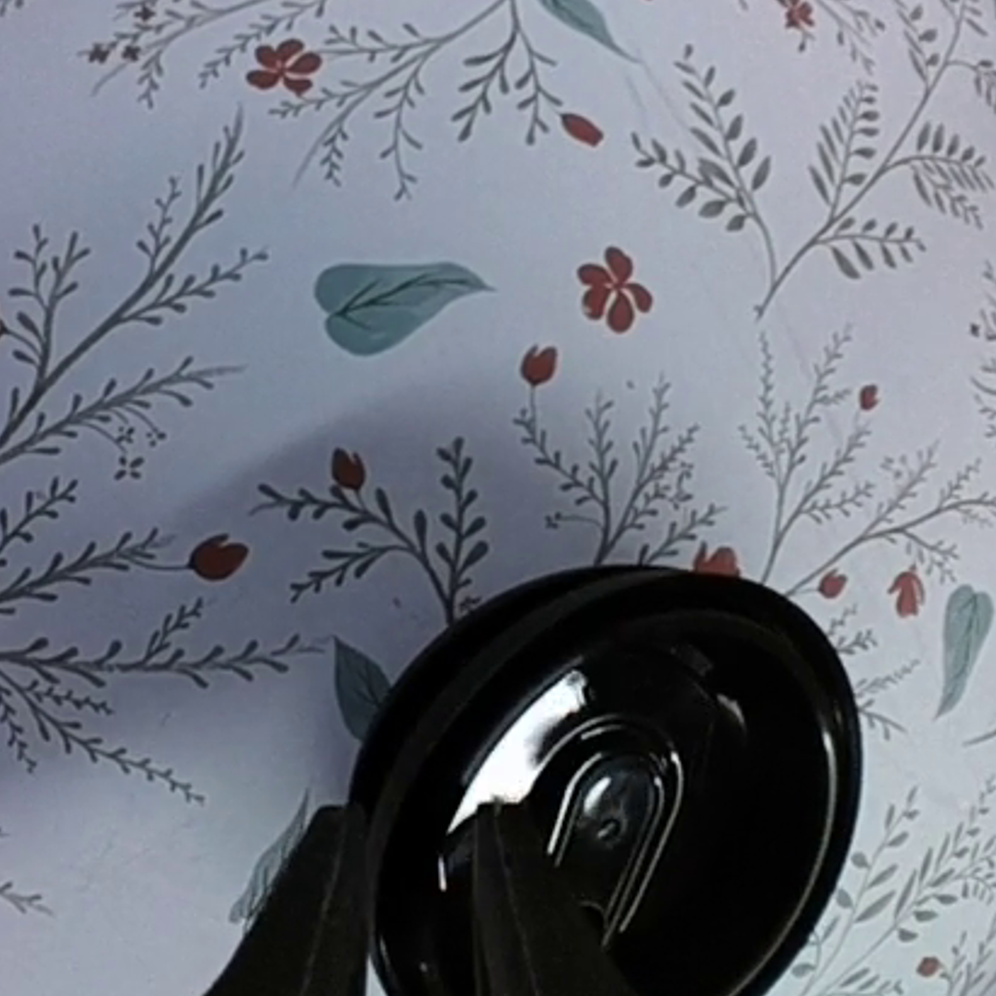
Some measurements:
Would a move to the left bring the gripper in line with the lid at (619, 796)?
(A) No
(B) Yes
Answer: (A)
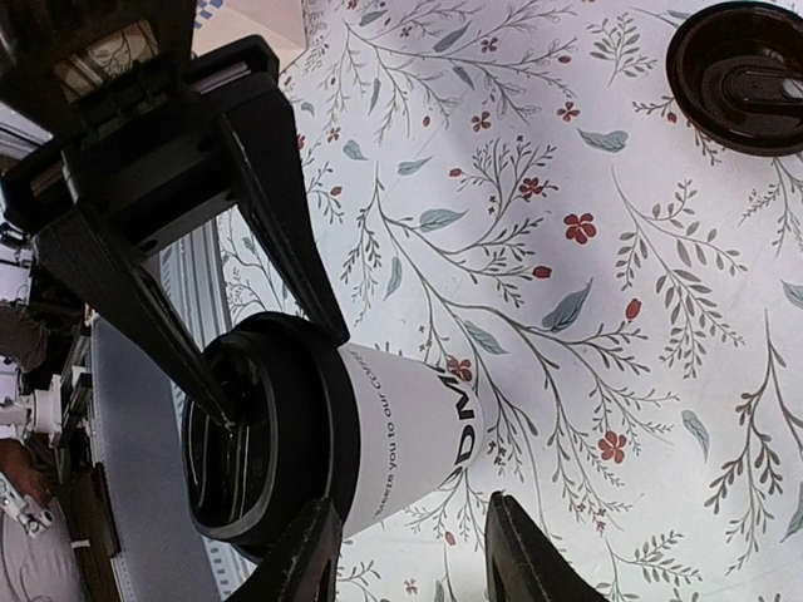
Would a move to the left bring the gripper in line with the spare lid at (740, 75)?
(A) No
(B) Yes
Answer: (A)
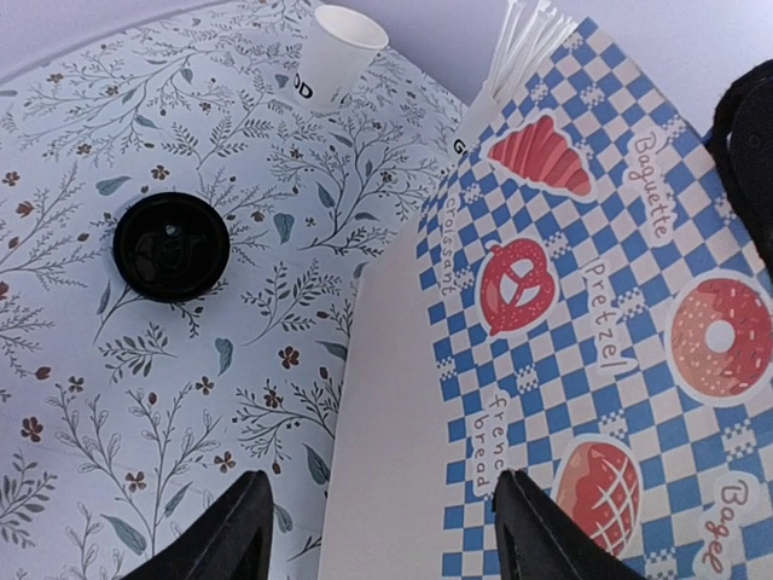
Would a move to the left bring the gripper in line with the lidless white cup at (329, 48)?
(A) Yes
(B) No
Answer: (A)
